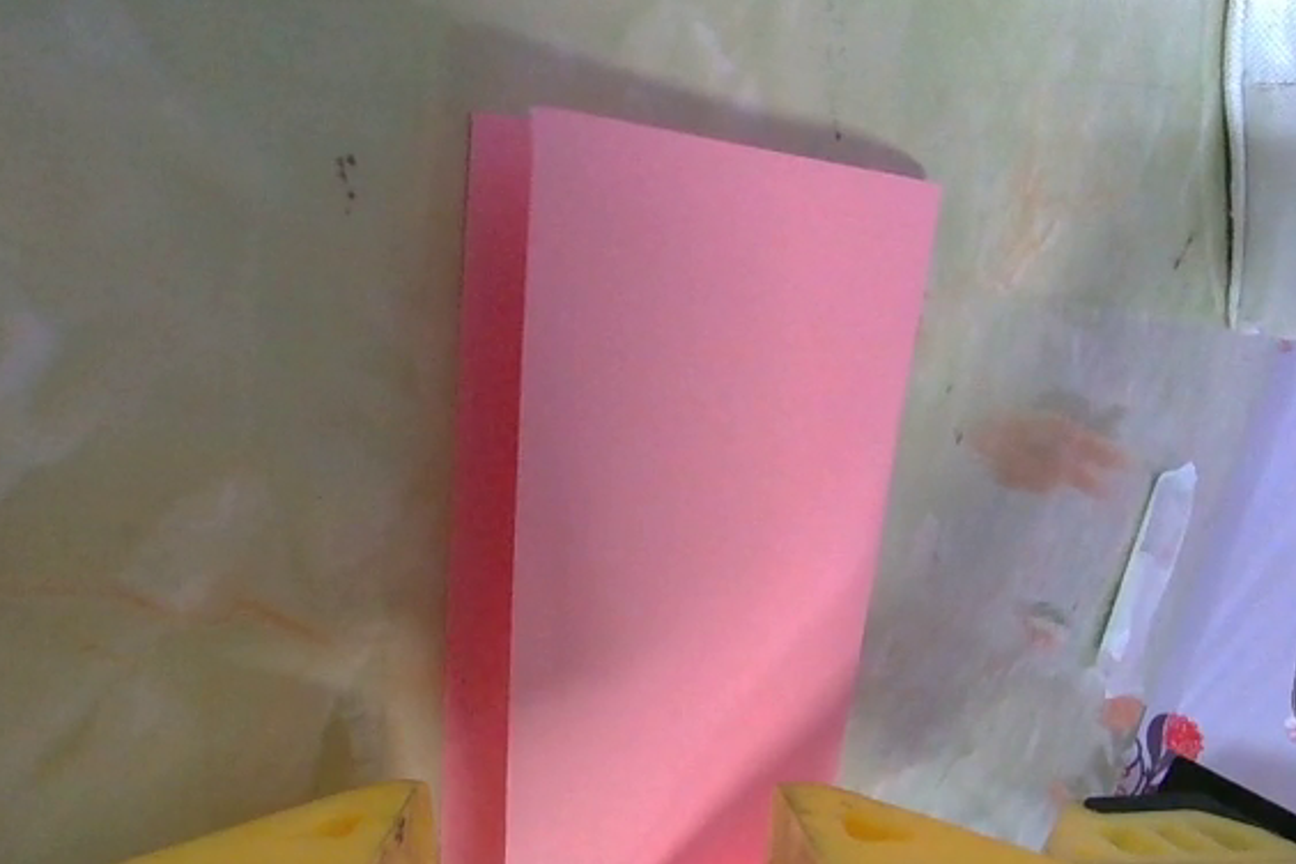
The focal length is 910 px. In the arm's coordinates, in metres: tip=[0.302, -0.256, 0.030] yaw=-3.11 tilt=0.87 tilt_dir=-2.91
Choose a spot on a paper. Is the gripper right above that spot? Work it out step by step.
Paper: pixel (713, 315)
Spot straight below the gripper: (534, 731)
Error right in the image ~ 0.028 m
Error up in the image ~ 0.043 m
Image right, in the arm's axes = (cos(yaw), sin(yaw)) = (cos(-3.11), sin(-3.11)) = (-1.000, -0.032)
Image up, in the arm's axes = (-sin(yaw), cos(yaw)) = (0.032, -1.000)
Move = error right * image right + error up * image up = 0.028 * (-1.000, -0.032) + 0.043 * (0.032, -1.000) = (-0.027, -0.044) m
Target = tip + move = (0.302, -0.256) + (-0.027, -0.044) = (0.275, -0.300) m
Distance to move = sqrt((-0.027)**2 + (-0.044)**2) = 0.052 m
Lined up (within 0.02 m)? 0.052 >= 0.02, so no
